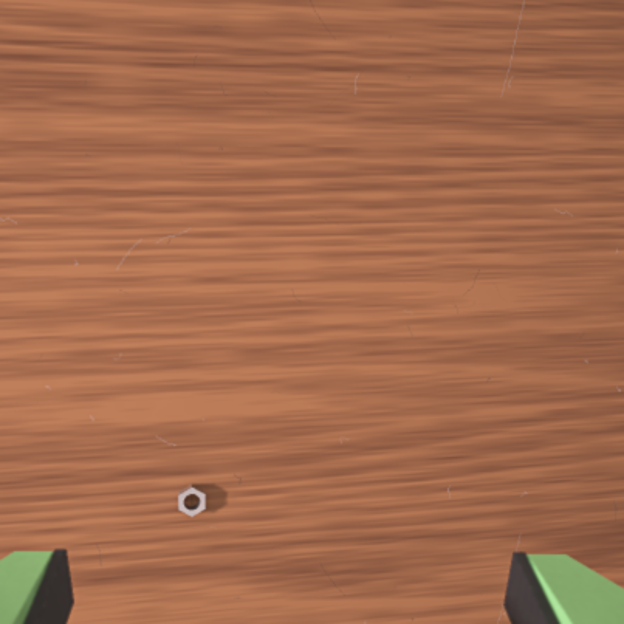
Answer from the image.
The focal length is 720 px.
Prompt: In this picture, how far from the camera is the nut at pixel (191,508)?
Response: 26.8 cm.

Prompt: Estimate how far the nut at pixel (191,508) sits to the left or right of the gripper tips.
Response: Left 3.2 cm.

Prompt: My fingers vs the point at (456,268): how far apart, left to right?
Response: Right 6.9 cm.

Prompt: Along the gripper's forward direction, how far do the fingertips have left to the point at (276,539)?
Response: 15.2 cm.

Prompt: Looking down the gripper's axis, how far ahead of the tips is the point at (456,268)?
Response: 19.7 cm.

